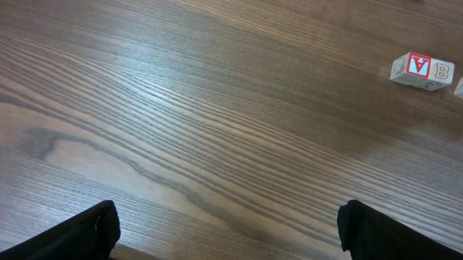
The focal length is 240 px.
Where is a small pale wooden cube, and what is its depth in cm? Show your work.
Location: (439, 79)
Endpoints: (431, 89), (438, 60)
Span in pixels = sqrt((438 - 431)**2 + (89 - 60)**2) = 30 px
Real span ~ 3.9 cm
Distance from the camera = focal length * real span / span in pixels = 240 * 3.9 / 30 = 31.2 cm
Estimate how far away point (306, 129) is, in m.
0.323
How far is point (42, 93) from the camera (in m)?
0.328
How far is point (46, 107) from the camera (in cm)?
32.6
